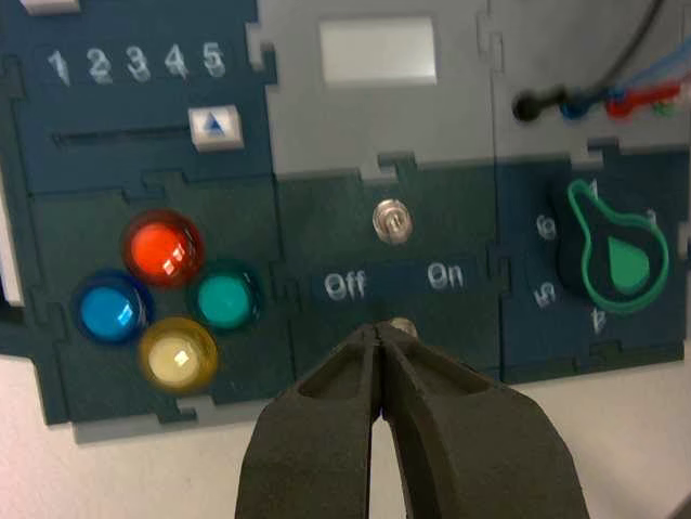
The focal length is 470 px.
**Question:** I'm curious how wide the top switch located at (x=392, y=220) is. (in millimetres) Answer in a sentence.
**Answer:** The breadth of the top switch located at (x=392, y=220) is about 18 mm.

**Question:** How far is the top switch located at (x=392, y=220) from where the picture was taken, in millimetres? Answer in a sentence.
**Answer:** Seen from the camera, the top switch located at (x=392, y=220) lies at a depth of 211 mm.

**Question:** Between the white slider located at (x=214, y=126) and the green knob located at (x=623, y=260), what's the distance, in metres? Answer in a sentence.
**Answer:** From the white slider located at (x=214, y=126) to the green knob located at (x=623, y=260) it is 0.183 m.

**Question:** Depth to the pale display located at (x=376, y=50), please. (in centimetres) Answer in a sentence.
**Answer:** Looking through the camera, the pale display located at (x=376, y=50) is about 20.0 cm away.

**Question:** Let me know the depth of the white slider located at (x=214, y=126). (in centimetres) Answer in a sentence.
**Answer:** In this image, the depth of the white slider located at (x=214, y=126) is roughly 18.2 cm.

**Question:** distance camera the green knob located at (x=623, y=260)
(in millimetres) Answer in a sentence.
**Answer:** In this image, the depth of the green knob located at (x=623, y=260) is roughly 206 mm.

